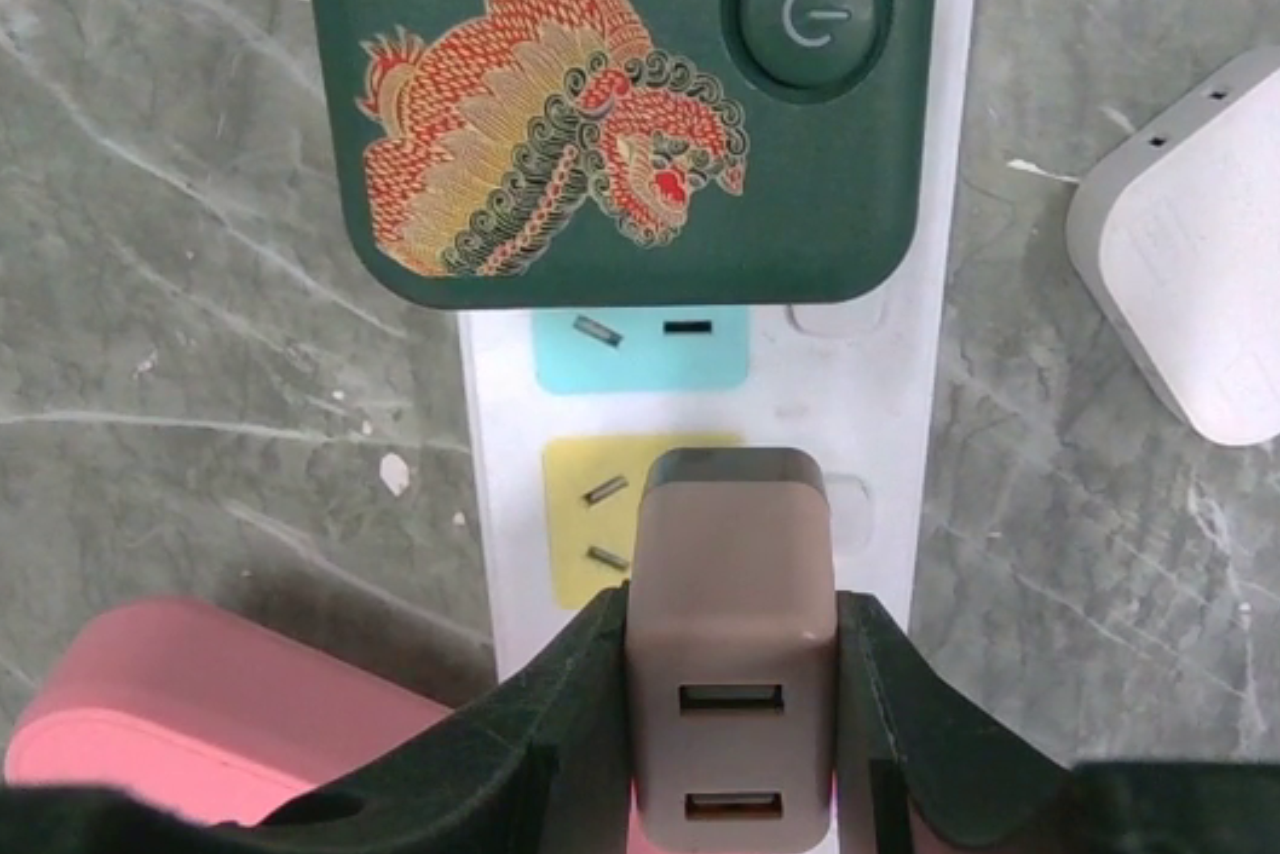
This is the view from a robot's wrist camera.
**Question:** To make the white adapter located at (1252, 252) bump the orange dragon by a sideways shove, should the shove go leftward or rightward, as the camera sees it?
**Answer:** leftward

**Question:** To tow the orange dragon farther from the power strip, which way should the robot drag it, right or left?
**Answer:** left

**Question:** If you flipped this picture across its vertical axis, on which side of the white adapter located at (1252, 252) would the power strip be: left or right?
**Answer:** right

